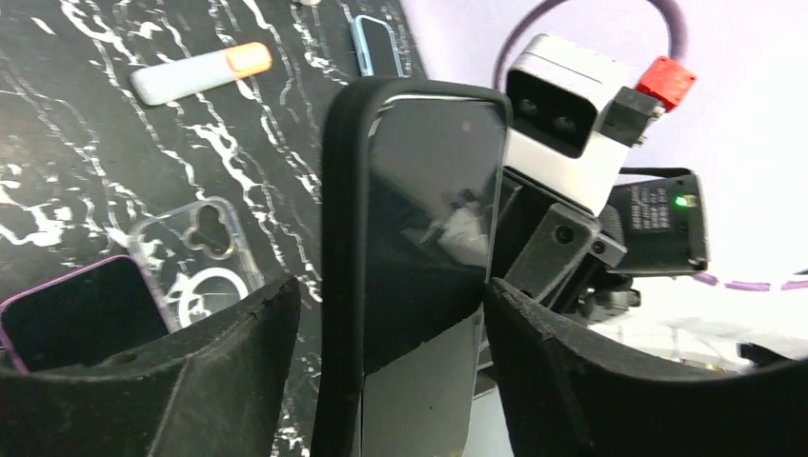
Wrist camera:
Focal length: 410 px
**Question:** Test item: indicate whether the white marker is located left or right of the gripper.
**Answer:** left

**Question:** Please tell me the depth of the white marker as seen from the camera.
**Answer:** 29.8 cm

